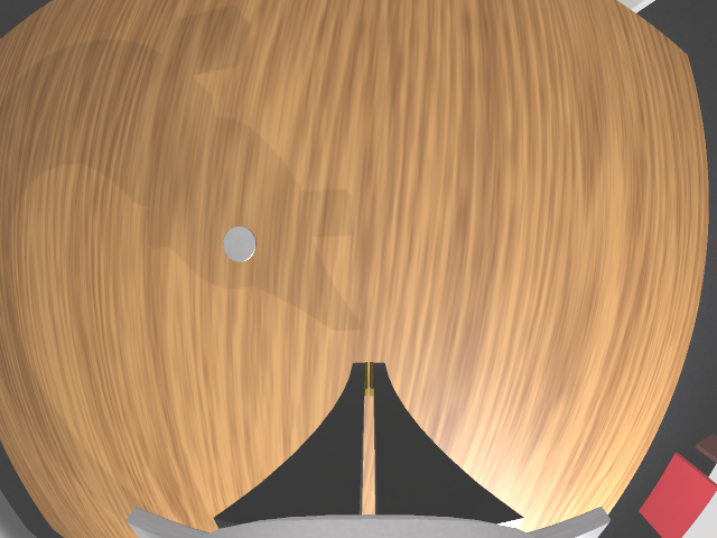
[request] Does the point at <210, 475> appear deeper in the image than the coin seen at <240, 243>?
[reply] yes
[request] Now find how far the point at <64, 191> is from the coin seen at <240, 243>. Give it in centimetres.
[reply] Best guess: 17.5 cm.
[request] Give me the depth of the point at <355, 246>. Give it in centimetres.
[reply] Around 17.1 cm.
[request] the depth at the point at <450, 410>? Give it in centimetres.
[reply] Roughly 18.6 cm.
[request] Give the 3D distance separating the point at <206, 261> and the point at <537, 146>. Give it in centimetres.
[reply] 21.9 cm
